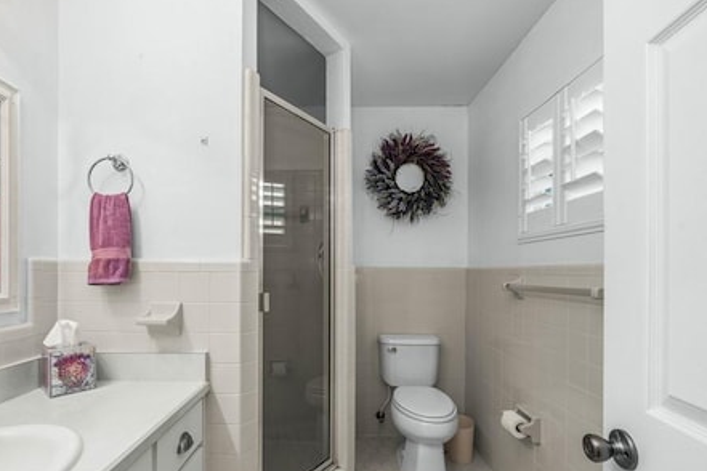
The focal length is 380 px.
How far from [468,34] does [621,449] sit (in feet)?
6.33

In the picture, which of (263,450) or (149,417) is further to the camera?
(263,450)

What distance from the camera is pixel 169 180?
1.35m

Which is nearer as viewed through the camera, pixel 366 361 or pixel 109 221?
pixel 109 221

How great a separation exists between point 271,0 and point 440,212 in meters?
1.63

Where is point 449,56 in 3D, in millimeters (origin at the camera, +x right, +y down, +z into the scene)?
(508, -957, 2212)

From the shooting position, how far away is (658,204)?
0.60m

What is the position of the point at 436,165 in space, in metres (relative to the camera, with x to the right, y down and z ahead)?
(0.54, -0.44, 2.62)

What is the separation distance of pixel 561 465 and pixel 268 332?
51.4 inches

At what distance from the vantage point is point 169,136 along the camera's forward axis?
1352mm

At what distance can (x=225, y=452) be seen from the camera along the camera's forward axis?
1262 millimetres

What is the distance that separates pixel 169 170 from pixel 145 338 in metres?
0.61

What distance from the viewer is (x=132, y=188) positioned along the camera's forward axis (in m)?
1.34

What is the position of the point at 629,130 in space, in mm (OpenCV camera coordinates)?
(440, -164, 669)

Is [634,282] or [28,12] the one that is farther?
[28,12]

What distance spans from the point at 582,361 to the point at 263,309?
122 cm

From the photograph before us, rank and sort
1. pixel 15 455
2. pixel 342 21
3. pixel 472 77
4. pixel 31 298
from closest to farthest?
pixel 15 455
pixel 31 298
pixel 342 21
pixel 472 77

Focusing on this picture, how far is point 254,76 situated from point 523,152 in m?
1.37

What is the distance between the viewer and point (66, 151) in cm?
134

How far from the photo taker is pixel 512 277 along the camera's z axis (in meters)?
2.06

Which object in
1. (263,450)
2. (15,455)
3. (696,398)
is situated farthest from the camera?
(263,450)

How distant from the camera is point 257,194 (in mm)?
1443

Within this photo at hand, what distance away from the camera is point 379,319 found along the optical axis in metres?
2.63
